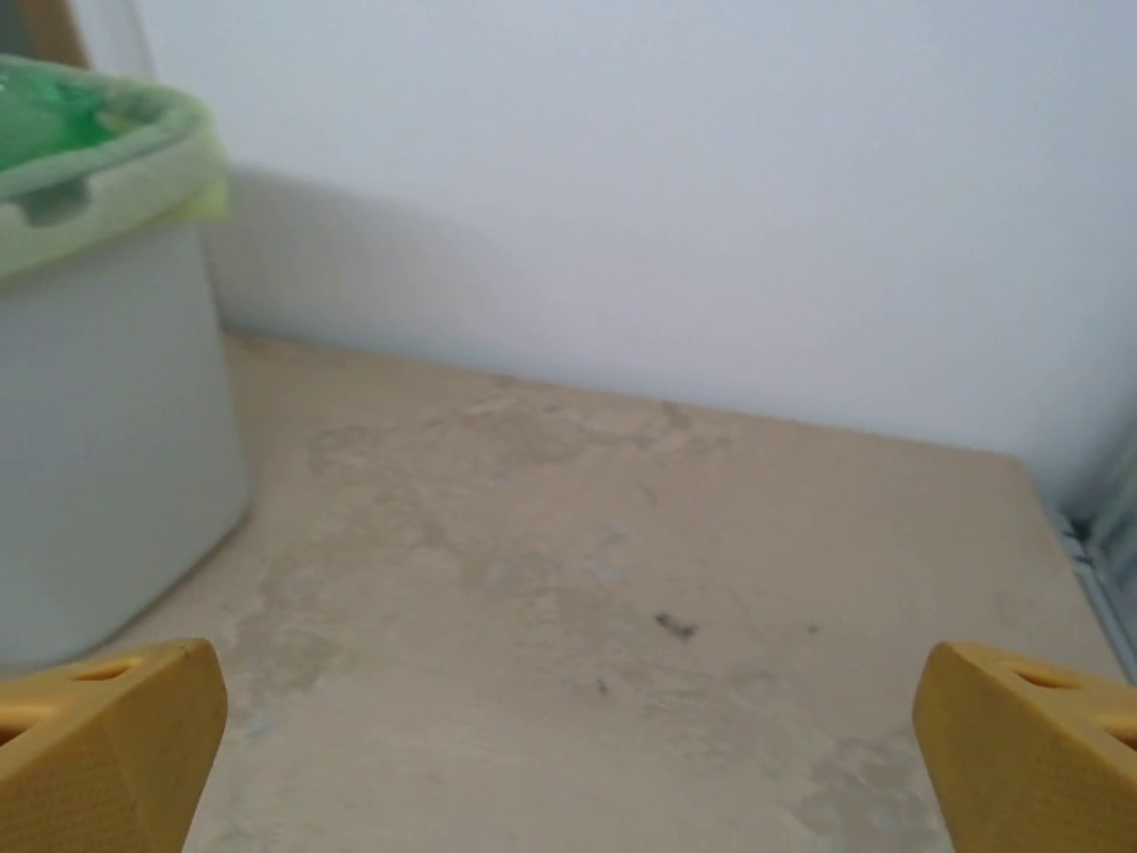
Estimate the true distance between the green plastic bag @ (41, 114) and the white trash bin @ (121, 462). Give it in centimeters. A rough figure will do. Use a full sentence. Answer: Taking depth into account, the green plastic bag @ (41, 114) and the white trash bin @ (121, 462) are 20cm apart.
